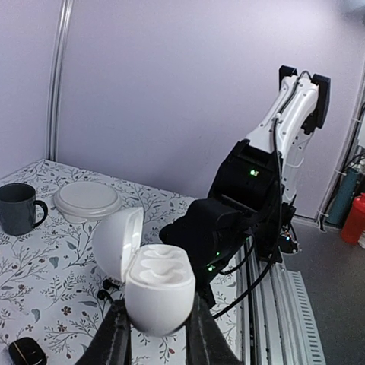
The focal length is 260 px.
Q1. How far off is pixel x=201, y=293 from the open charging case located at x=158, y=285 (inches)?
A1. 11.3 inches

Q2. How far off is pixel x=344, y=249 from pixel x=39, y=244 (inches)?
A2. 33.5 inches

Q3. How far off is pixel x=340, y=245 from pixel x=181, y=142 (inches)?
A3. 24.6 inches

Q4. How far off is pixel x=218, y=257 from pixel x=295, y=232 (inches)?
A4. 23.0 inches

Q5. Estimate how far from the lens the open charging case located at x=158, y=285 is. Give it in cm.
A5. 7.5 centimeters

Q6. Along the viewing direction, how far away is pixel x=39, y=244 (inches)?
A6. 18.3 inches

